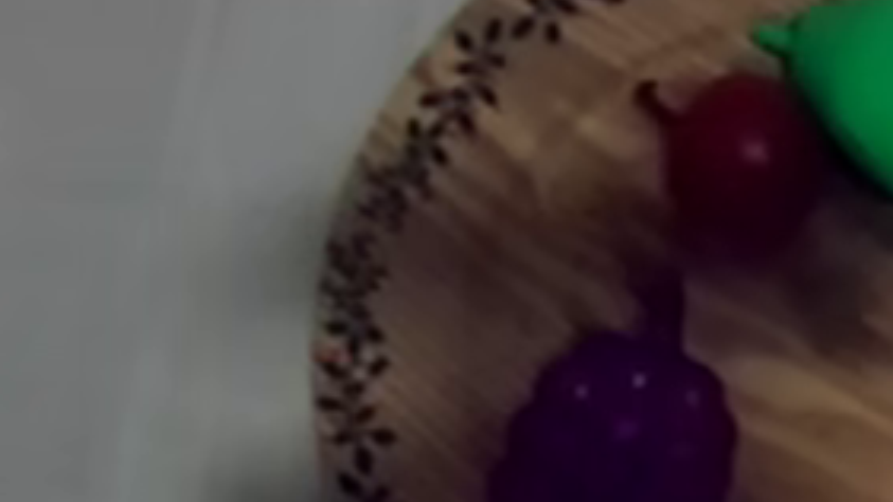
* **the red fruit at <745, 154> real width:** 0.047 meters
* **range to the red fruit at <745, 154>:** 0.335 meters
